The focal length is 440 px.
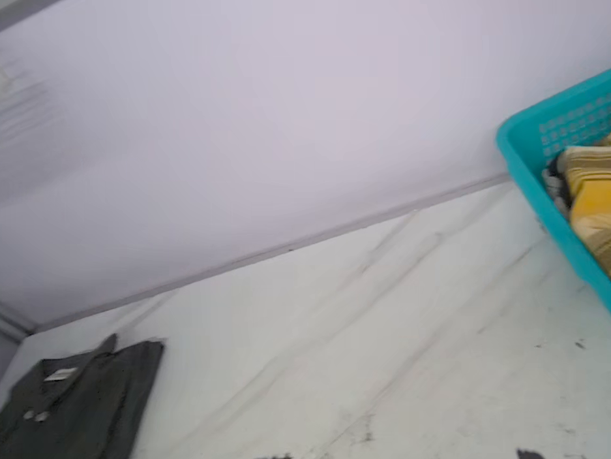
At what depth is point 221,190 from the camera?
628 mm

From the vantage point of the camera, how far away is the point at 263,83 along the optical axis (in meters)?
0.517

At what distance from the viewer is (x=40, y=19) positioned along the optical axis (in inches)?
19.73

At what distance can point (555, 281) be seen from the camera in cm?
40.4

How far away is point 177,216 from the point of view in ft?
2.193

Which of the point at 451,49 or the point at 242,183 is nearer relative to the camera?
the point at 451,49

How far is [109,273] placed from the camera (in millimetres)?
764

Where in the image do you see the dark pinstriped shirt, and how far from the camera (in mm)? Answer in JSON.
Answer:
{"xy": [44, 458], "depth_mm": 566}

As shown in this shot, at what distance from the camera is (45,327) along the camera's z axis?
2.798ft

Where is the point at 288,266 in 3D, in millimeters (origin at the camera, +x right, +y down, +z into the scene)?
(-17, 47, 624)

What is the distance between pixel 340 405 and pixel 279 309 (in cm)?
16.1

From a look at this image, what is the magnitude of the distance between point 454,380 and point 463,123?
11.29 inches

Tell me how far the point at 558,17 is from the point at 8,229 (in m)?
0.766

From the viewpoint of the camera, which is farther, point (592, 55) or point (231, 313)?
point (231, 313)

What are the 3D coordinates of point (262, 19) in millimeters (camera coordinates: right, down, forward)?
(-39, -202, 469)

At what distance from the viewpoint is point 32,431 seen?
593mm

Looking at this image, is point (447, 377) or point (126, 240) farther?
point (126, 240)

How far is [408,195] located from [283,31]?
25.4 centimetres
